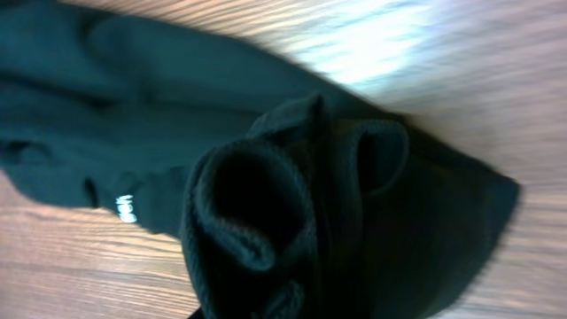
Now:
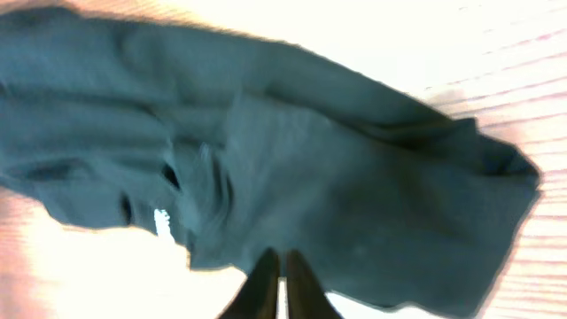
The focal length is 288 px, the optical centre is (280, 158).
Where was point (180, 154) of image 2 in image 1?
[141, 142]
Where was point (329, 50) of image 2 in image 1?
[276, 43]
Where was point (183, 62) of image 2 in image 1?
[144, 54]
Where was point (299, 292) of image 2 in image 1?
on the gripper
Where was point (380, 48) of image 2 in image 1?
[322, 41]
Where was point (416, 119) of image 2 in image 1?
[356, 109]
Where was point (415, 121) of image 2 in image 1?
[355, 112]
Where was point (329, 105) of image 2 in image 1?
[276, 95]
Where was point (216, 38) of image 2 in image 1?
[174, 31]
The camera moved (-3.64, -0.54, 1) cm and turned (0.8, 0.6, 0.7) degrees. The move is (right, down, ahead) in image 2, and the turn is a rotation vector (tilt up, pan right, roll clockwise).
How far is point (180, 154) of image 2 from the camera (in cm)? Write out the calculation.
Same point in image 1: (141, 142)
Lens distortion: small
Without the rotation = (141, 142) rotated by (-0.8, -0.6, -0.7) degrees = (137, 148)
Shift in x = 137 - 180 = -43 px
Pixels from centre = 137 - 280 = -143 px
Depth = (focal length * move right - pixels from centre * move ahead) / shift = (288 * (-3.64) - (-143) * 1) / (-43) = (-1048.32 - (-143)) / (-43) = -905.32 / (-43) = 21.1 cm
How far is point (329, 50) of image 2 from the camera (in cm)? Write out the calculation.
Same point in image 1: (276, 43)
Lens distortion: small
Without the rotation = (276, 43) rotated by (-0.8, -0.6, -0.7) degrees = (272, 48)
Shift in x = 272 - 329 = -57 px
Pixels from centre = 272 - 280 = -8 px
Depth = (focal length * move right - pixels from centre * move ahead) / shift = (288 * (-3.64) - (-8) * 1) / (-57) = (-1048.32 - (-8)) / (-57) = -1040.32 / (-57) = 18.3 cm
